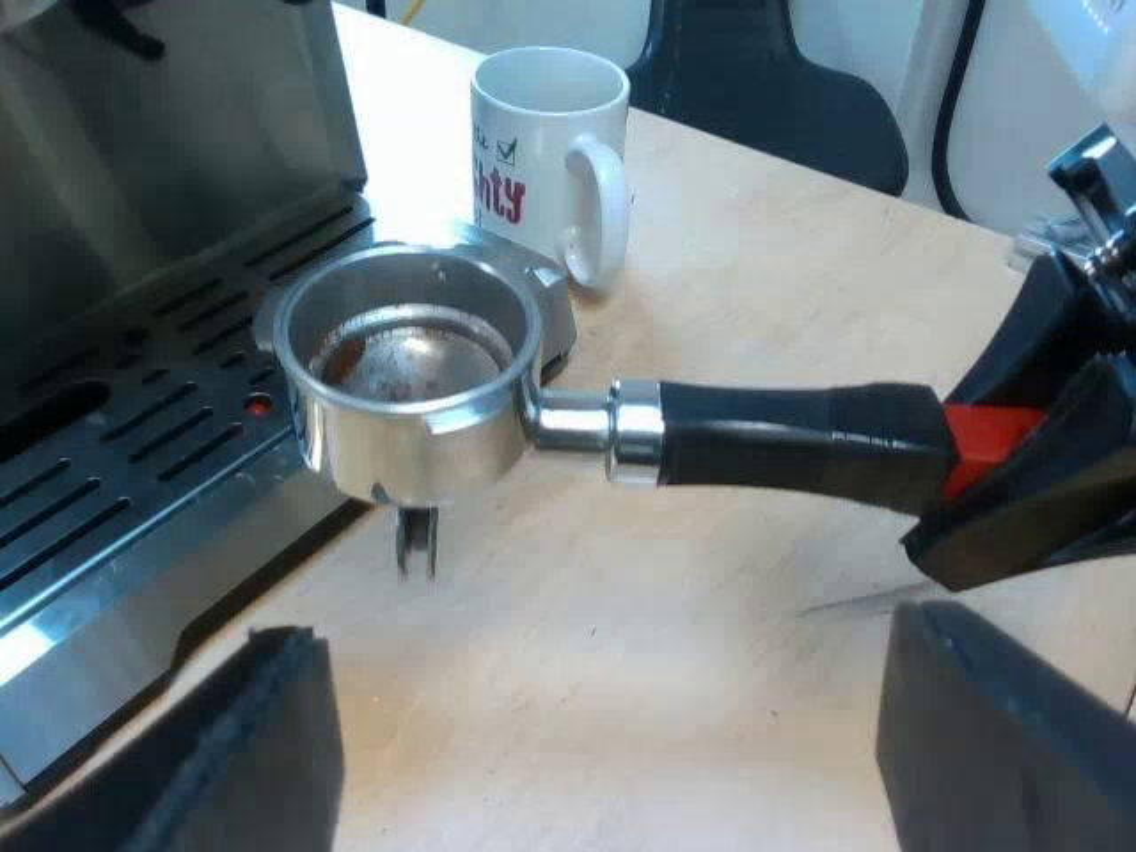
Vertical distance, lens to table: 32 centimetres
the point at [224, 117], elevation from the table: 11 centimetres
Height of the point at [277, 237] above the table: 6 centimetres
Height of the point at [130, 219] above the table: 9 centimetres
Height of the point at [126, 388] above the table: 6 centimetres
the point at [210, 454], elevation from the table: 6 centimetres
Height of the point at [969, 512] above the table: 15 centimetres
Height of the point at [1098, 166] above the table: 21 centimetres
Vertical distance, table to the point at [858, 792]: 0 centimetres
